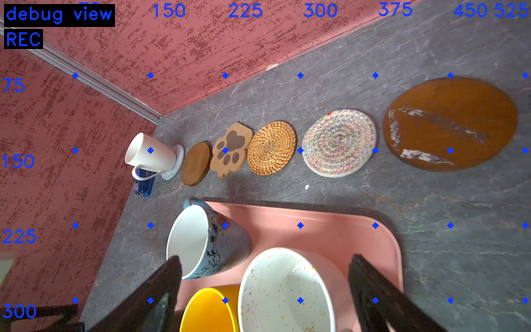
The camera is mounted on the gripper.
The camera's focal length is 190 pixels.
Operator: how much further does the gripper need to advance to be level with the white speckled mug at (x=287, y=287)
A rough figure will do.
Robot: about 8 cm
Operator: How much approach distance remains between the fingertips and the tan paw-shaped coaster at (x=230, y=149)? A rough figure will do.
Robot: about 32 cm
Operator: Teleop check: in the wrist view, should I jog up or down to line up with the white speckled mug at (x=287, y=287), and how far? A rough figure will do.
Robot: 15 cm down
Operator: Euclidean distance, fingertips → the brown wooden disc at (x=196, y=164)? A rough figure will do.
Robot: about 41 cm
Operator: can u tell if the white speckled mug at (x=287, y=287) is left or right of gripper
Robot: right
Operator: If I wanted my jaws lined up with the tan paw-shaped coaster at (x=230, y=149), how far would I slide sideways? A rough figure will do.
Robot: 7 cm to the left
